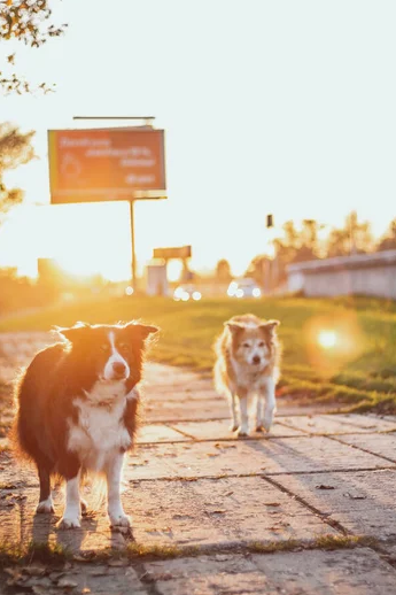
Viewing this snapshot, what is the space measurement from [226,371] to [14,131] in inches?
629

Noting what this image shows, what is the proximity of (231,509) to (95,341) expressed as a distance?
1308mm

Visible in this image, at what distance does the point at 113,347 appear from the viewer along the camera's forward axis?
16.4 feet

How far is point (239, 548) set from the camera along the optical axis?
440 cm

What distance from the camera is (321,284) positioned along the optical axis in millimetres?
34232

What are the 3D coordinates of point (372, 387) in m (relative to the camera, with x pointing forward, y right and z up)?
(12.03, 2.42, -1.25)

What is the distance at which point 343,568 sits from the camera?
13.4 ft

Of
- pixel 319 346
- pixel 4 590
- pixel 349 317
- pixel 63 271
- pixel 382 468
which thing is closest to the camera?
pixel 4 590

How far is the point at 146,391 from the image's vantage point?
13448 millimetres

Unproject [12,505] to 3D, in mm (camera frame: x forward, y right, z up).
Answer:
(5448, -1164, -1304)

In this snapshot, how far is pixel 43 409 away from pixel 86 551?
1235 millimetres

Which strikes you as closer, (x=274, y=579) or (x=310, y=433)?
(x=274, y=579)

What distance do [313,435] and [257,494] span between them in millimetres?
2849

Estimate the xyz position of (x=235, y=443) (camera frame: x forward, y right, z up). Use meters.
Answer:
(8.17, 0.36, -1.38)

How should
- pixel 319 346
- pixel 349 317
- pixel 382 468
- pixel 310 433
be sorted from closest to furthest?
pixel 382 468 < pixel 310 433 < pixel 319 346 < pixel 349 317

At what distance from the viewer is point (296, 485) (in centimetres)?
597

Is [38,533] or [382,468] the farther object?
[382,468]

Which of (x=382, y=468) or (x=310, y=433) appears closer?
(x=382, y=468)

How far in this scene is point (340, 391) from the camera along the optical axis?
12001 mm

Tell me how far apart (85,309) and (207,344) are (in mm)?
24770

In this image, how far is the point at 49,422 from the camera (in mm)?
5210

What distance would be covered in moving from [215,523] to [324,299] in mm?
26964

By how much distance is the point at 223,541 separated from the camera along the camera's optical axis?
14.7ft
